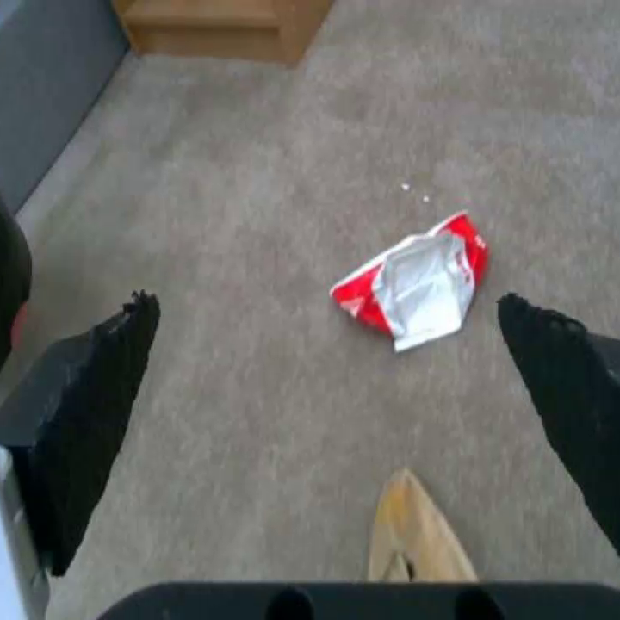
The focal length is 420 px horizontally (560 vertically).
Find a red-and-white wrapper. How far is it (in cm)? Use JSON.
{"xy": [412, 294], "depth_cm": 41.7}
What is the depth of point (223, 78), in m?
0.76
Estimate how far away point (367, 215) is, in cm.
52.2
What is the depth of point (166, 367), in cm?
50.2
